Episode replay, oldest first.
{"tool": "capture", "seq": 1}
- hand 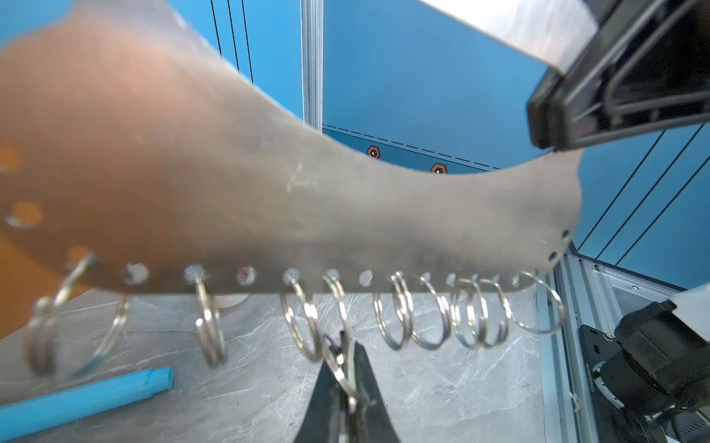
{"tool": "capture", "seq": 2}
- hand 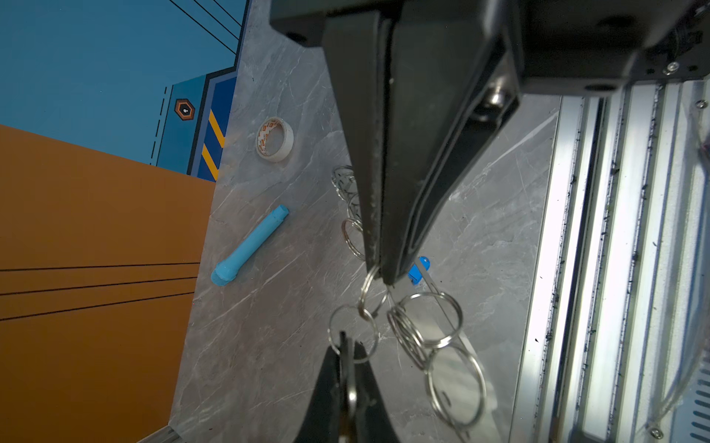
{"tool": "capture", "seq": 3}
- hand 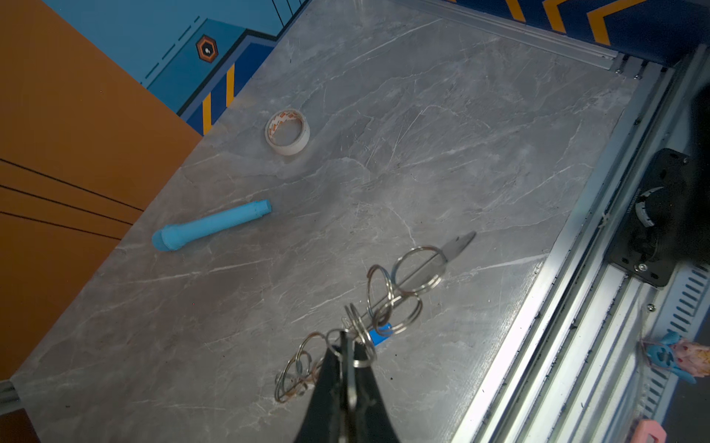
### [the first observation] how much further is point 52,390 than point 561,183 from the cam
9.3 in

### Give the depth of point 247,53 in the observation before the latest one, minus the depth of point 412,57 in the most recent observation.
5.1 in

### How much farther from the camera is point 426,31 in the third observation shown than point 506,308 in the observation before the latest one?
7.9 in

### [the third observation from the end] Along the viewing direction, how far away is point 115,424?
11.6 in

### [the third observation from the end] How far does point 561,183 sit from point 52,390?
21.7 in

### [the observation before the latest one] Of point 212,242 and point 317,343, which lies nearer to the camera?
point 317,343

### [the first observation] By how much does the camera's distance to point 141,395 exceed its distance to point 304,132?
10.0 in

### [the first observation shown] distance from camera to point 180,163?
1.9 in

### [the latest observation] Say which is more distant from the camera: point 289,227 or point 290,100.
point 290,100

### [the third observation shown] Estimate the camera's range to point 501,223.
16.1 in

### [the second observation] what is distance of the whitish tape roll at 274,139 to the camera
22.9 in

